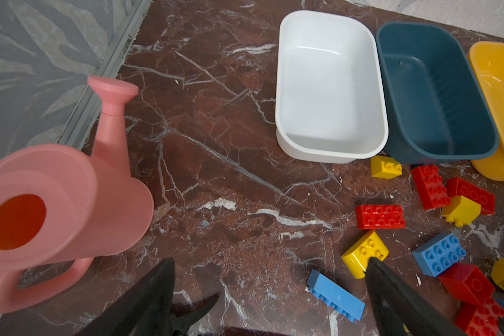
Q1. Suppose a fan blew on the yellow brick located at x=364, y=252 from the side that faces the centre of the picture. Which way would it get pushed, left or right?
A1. right

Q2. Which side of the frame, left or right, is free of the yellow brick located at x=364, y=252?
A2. left

